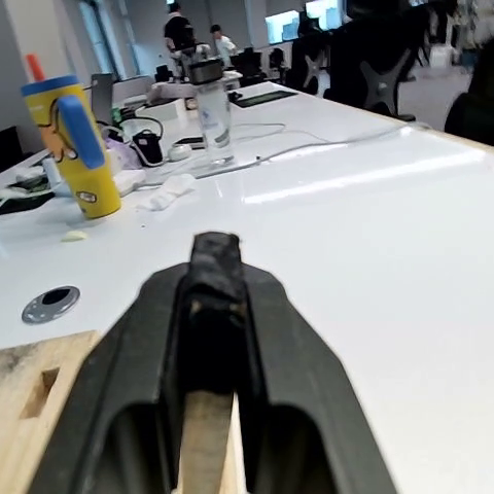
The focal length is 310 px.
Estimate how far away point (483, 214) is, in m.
0.283
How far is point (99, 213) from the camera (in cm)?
45.5
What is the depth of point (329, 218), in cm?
32.8
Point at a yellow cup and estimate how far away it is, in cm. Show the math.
Location: (57, 102)
Opposite edges: (53, 155), (100, 135)
Span in the image = sqrt((100 - 53)^2 + (155 - 135)^2) = 51 px
Physical span ≈ 7.2 cm
Depth = focal length * physical span / span in the image = 310 * 7.2 / 51 = 43.8 cm
